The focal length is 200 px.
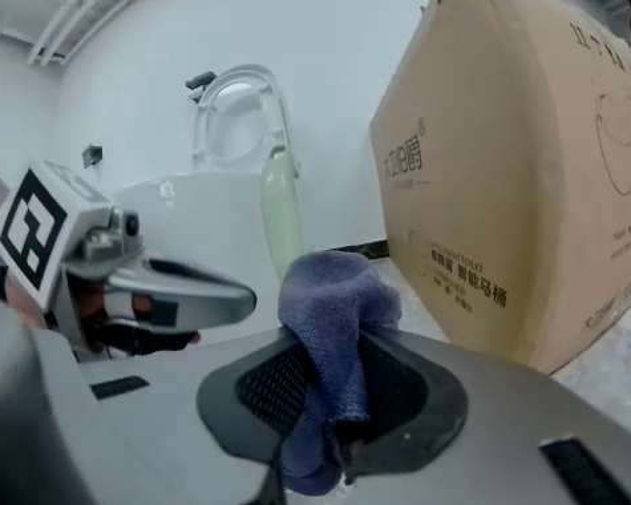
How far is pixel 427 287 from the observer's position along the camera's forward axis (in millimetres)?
483

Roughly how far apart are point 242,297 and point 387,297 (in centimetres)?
10.5

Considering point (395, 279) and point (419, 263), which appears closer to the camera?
point (419, 263)

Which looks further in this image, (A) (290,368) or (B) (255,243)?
(B) (255,243)

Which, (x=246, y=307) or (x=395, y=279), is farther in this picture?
(x=395, y=279)

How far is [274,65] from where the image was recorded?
2.420ft

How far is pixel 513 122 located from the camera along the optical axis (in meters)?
0.119

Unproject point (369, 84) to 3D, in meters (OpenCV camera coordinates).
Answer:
(0.243, -0.791, 0.725)

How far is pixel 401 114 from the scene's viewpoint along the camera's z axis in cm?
37.5

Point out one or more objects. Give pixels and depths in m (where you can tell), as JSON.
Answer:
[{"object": "cloth", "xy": [332, 320], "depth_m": 0.085}, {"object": "brush stem", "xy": [282, 213]}]

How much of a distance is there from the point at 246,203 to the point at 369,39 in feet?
3.563

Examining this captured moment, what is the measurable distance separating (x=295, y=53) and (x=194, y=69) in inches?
23.24

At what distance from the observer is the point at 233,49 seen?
2.357ft

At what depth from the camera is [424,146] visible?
32.2 centimetres

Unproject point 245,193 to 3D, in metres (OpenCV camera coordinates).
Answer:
(-0.116, -0.094, 0.312)

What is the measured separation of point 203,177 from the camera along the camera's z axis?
24.4 cm

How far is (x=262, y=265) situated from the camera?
35.7 cm

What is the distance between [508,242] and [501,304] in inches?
3.65
